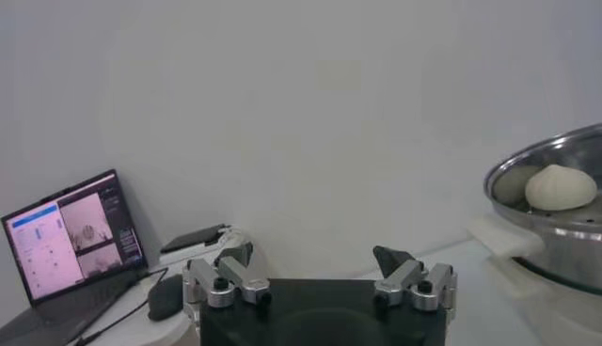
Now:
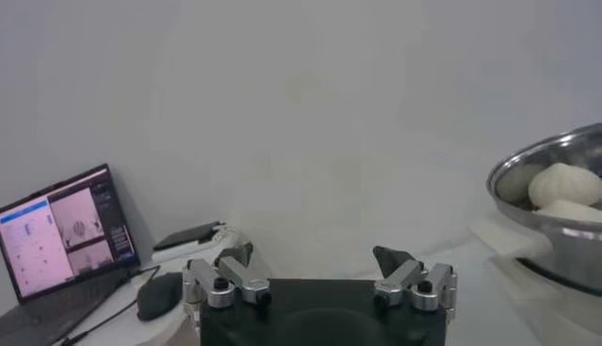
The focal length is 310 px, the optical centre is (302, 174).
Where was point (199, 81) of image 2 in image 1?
[204, 87]
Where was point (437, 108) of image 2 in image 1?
[437, 111]
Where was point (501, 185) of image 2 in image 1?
[498, 187]
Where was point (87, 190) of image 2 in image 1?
[95, 195]
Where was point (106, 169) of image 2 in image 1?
[114, 174]
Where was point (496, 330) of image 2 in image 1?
[495, 327]
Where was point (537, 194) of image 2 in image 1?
[533, 195]
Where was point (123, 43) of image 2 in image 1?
[130, 52]
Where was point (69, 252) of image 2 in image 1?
[78, 255]
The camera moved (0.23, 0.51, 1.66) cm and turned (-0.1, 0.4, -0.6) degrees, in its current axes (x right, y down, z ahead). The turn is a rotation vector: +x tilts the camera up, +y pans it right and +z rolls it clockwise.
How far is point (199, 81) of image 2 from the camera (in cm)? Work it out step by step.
Same point in image 1: (204, 87)
Lens distortion: small
With the camera's turn undone = (204, 87) rotated by (0.1, -0.4, 0.6) degrees = (202, 85)
Parallax in y = 85 - 81 = 4 px, too small to triangulate
Depth by eye ≈ 66.9 cm
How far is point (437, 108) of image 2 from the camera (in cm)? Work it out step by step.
Same point in image 1: (437, 111)
Lens distortion: small
With the camera's turn undone = (437, 111) rotated by (0.1, -0.4, 0.6) degrees = (435, 112)
Parallax in y = 112 - 108 = 4 px, too small to triangulate
Depth by eye ≈ 62.0 cm
